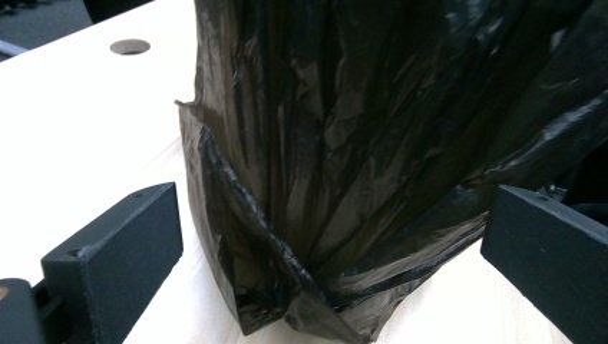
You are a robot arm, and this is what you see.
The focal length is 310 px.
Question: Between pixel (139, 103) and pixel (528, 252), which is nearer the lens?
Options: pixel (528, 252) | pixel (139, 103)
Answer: pixel (528, 252)

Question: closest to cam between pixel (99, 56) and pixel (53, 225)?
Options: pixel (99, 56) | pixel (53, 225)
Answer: pixel (53, 225)

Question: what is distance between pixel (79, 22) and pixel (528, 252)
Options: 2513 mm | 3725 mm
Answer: 2513 mm

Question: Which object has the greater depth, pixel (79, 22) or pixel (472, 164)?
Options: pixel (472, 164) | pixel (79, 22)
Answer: pixel (79, 22)

